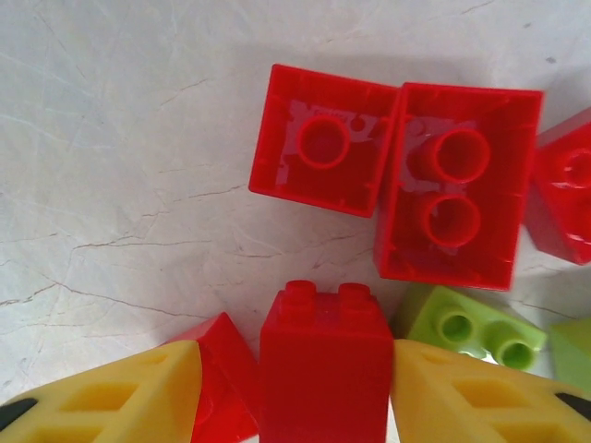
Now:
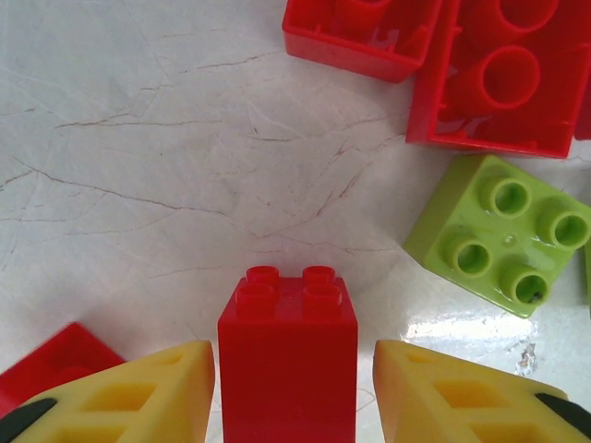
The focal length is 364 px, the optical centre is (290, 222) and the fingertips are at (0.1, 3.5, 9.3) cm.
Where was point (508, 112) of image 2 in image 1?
[453, 249]
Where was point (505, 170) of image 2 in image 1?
[453, 298]
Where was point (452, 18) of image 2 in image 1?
[394, 177]
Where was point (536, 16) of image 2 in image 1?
[469, 170]
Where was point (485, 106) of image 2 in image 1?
[433, 243]
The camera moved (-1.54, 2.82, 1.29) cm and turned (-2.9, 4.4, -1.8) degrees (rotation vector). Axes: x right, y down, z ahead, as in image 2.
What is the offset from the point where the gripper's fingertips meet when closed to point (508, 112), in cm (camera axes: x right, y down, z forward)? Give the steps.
Match in image 1: (453, 249)
Lens distortion: small
Without the rotation = (453, 249) rotated by (2.9, -4.4, 1.8) degrees = (420, 234)
Shift in y = 234 - 112 = 122 px
Pixels from centre = 234 - 222 = 12 px
Depth = (focal length · move down - pixels from centre · move ahead) / shift = (364 · 2.82 - 12 · 1.29) / 122 = (1026.48 - 15.48) / 122 = 1011 / 122 = 8.3 cm
Right of the camera = (x - centre x) · depth / focal length = (508 - 290) · 8.3 / 364 = 5.0 cm
Down from the camera = (y - centre y) · depth / focal length = (112 - 222) · 8.3 / 364 = -2.5 cm
From the fingertips = (right, down, depth) - fingertips = (5.0, -2.5, 8.3) - (0.1, 3.5, 9.3) = (4.9, -6.0, -1.0) cm
Would closing now pinch that exact spot? no
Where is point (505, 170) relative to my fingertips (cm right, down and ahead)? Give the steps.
Match in image 1: (453, 298)
Lens distortion: small
Without the rotation = (453, 298) rotated by (2.9, -4.4, 1.8) degrees = (417, 281)
Shift in y = 281 - 170 = 111 px
Pixels from centre = 281 - 222 = 59 px
Depth = (focal length · move down - pixels from centre · move ahead) / shift = (364 · 2.82 - 59 · 1.29) / 111 = (1026.48 - 76.11) / 111 = 950.37 / 111 = 8.6 cm
Right of the camera = (x - centre x) · depth / focal length = (505 - 290) · 8.6 / 364 = 5.1 cm
Down from the camera = (y - centre y) · depth / focal length = (170 - 222) · 8.6 / 364 = -1.2 cm
From the fingertips = (right, down, depth) - fingertips = (5.1, -1.2, 8.6) - (0.1, 3.5, 9.3) = (5.0, -4.7, -0.7) cm
Would closing now pinch that exact spot? no
